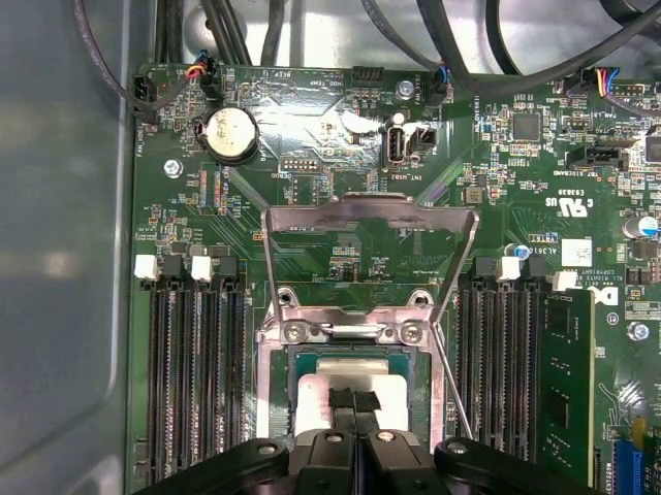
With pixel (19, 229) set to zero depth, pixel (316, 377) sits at 2.0 inches.
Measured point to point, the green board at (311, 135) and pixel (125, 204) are 3.2 inches apart.
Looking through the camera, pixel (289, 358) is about 6.5 inches away.
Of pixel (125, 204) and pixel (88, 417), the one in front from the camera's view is pixel (88, 417).
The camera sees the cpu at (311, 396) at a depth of 6.3 inches.
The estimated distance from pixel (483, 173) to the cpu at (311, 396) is 4.6 inches.
